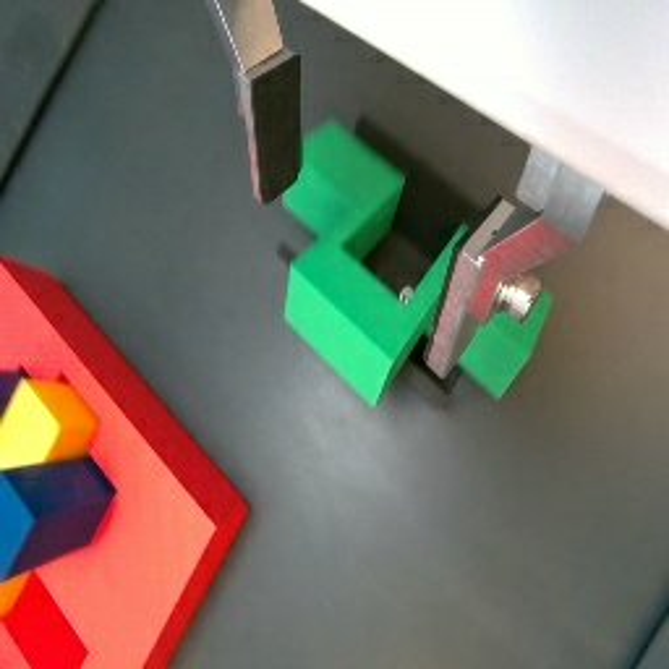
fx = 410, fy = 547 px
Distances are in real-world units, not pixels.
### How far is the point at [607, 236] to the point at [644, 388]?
I'd say 74 millimetres.

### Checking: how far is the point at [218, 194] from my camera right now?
323 millimetres, roughly.

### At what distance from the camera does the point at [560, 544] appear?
247 millimetres or so.

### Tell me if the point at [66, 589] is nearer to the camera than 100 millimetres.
no

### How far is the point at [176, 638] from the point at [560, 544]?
255 millimetres or so.

